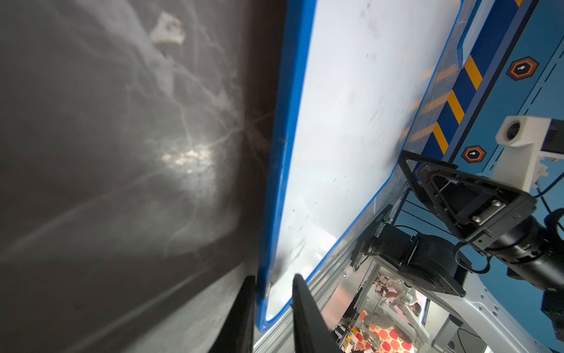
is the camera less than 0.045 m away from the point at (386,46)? no
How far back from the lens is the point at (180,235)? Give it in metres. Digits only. 0.068
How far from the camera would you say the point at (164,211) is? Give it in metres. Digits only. 0.060
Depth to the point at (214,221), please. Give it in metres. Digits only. 0.077
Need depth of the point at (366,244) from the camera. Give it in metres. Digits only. 0.404
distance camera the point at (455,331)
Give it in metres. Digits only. 0.652
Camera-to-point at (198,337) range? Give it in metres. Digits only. 0.103
